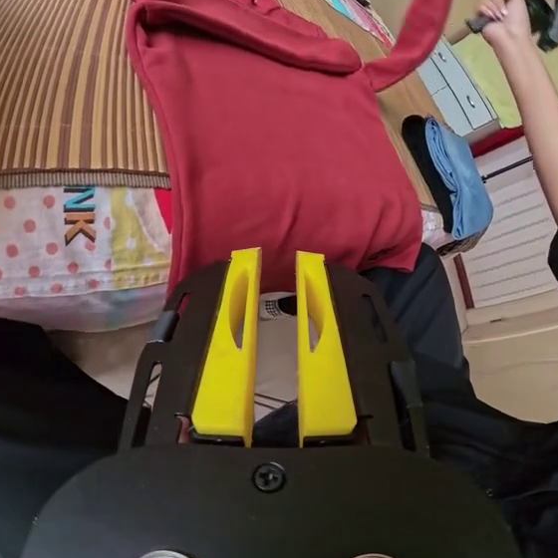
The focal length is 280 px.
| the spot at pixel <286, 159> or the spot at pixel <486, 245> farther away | the spot at pixel <486, 245> |
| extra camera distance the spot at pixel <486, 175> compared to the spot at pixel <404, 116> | 125.3 cm |
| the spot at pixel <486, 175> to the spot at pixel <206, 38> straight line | 264.1 cm |
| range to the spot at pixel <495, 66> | 140.4 cm |
